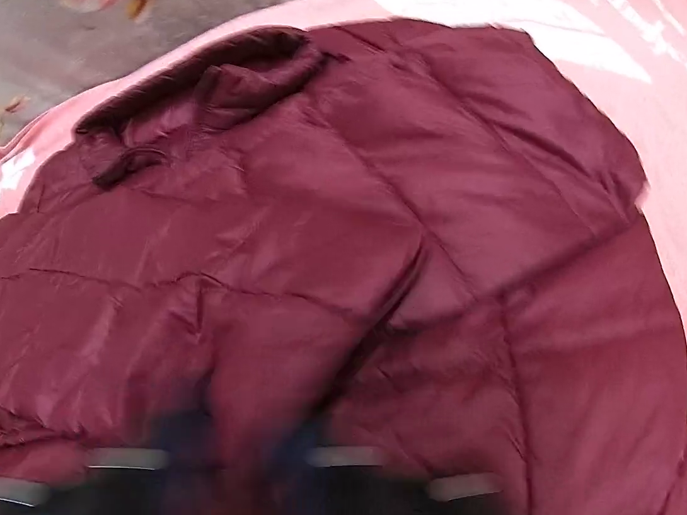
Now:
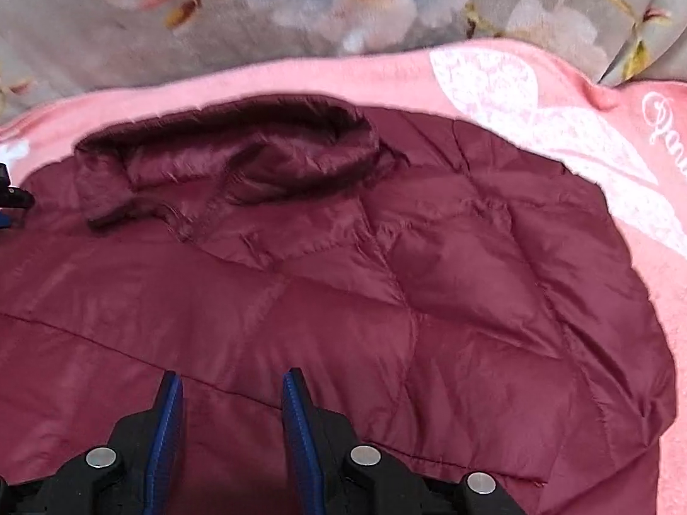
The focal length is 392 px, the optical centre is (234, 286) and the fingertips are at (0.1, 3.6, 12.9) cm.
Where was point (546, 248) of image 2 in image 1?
[459, 73]
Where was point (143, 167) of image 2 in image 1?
[135, 133]
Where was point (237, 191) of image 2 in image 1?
[211, 122]
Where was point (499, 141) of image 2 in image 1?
[430, 25]
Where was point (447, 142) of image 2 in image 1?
[382, 37]
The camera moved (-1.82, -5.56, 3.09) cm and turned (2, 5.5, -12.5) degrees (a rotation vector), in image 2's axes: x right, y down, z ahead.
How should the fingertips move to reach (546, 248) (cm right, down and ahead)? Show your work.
Same point in image 1: (459, 73)
Lens distortion: too large to triangulate
Depth ≈ 12.5 cm
Right of the camera ≈ 13.1 cm
Down from the camera ≈ -1.6 cm
From the fingertips = (right, down, depth) − fingertips = (13.1, -1.6, 12.5) − (0.1, 3.6, 12.9) = (13.0, -5.2, -0.4) cm
Between the fingers? no
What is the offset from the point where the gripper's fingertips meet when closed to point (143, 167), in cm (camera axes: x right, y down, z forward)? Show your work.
Same point in image 1: (135, 133)
Lens distortion: too large to triangulate
Depth ≈ 31.3 cm
Right of the camera ≈ -7.7 cm
Down from the camera ≈ -10.0 cm
From the fingertips = (right, down, depth) − fingertips = (-7.7, -10.0, 31.3) − (0.1, 3.6, 12.9) = (-7.8, -13.6, 18.4) cm
Between the fingers? no
